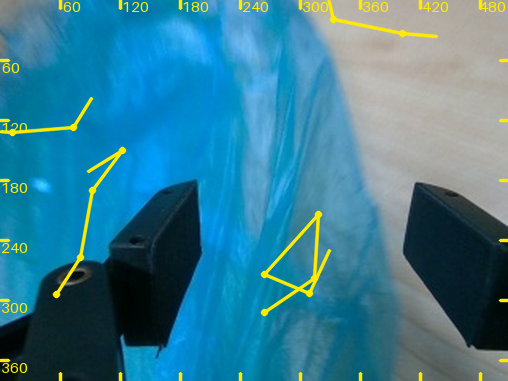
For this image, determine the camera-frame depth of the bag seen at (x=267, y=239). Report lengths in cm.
15.7

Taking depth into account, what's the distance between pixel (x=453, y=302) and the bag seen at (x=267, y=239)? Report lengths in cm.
8.8

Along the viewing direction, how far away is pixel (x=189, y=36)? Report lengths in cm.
23.1

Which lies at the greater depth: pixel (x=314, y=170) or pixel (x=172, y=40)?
pixel (x=172, y=40)

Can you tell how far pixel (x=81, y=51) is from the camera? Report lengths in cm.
25.3

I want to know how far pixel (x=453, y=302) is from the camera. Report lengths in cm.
7.9

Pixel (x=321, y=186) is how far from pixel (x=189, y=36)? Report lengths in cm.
14.3

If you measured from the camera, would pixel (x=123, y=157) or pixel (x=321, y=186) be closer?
pixel (x=321, y=186)

